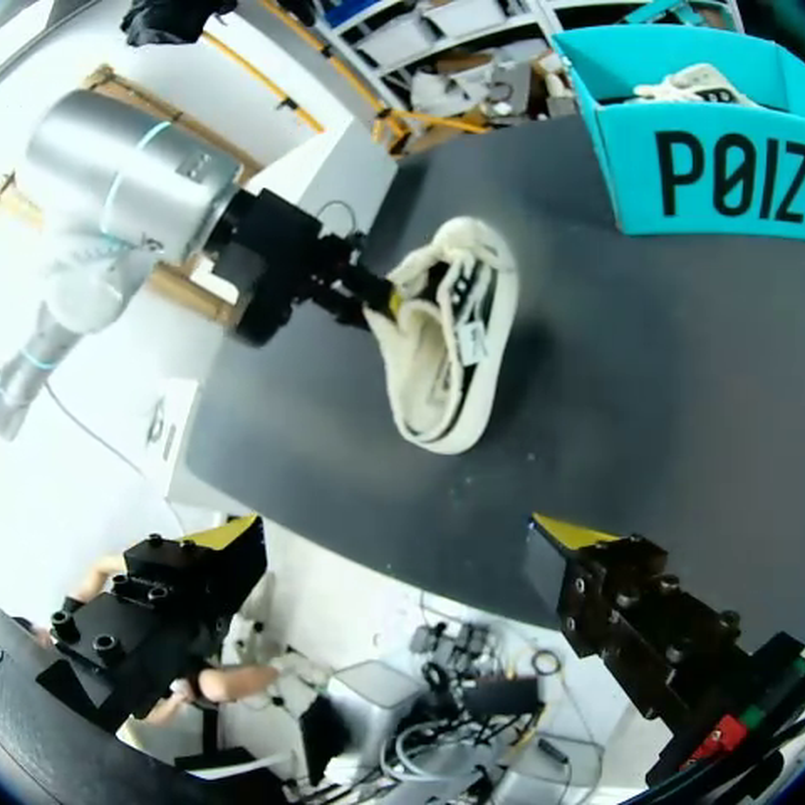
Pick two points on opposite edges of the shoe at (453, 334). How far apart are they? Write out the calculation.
Real span ≈ 13.2 cm
Edge pixels: (365, 313), (503, 347)
Apparent span = √((503 − 365)² + (347 − 313)²) = 142 px
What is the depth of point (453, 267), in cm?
28.0
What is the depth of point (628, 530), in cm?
21.8
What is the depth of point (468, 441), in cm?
30.8
